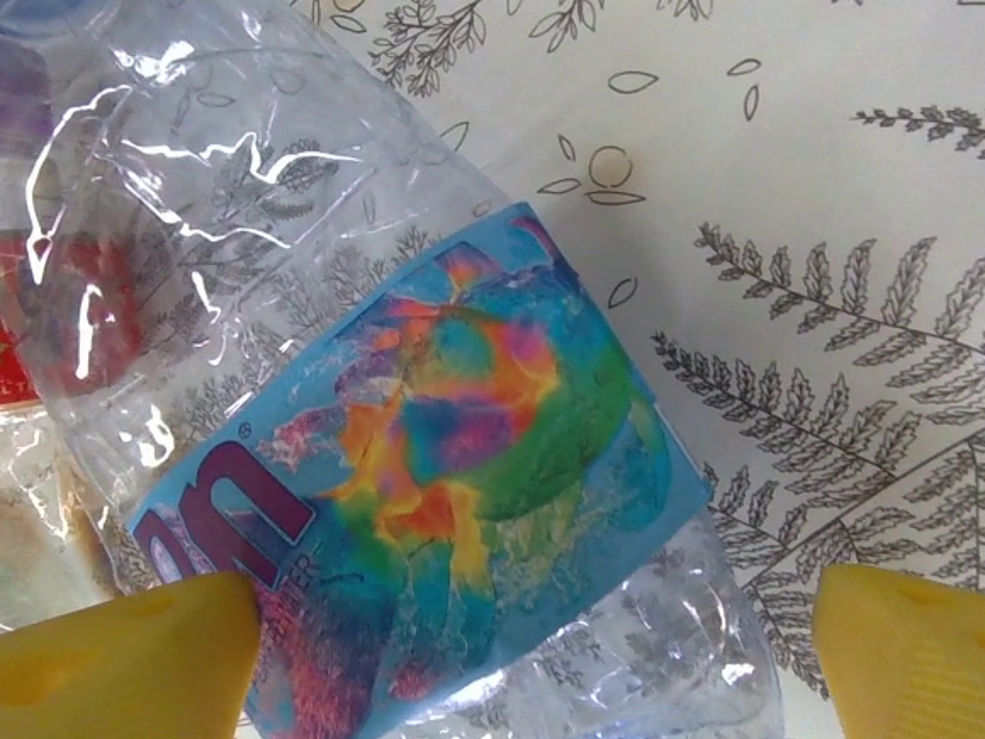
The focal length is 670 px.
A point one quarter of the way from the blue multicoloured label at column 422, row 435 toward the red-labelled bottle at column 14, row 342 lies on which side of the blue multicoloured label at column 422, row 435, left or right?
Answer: Left.
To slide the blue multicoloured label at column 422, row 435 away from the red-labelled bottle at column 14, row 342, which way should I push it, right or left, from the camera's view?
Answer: Right.
